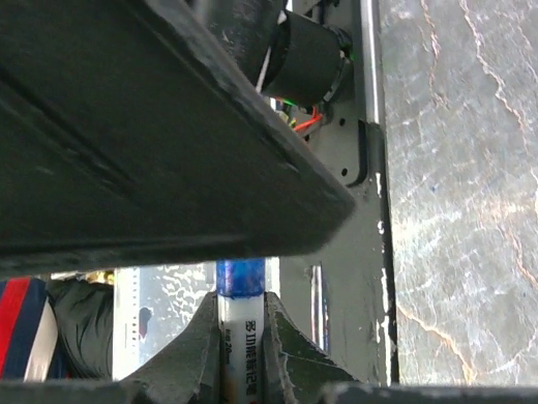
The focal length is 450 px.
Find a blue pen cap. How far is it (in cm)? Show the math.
Pixel: (240, 273)
Edges: (216, 278), (265, 278)
Apparent span = 265 - 216 = 49 px
Actual span: about 1.2 cm
Depth = focal length * actual span / apparent span = 450 * 1.2 / 49 = 11.0 cm
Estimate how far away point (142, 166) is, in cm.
6.6
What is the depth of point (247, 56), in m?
0.268
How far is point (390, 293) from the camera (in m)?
0.310
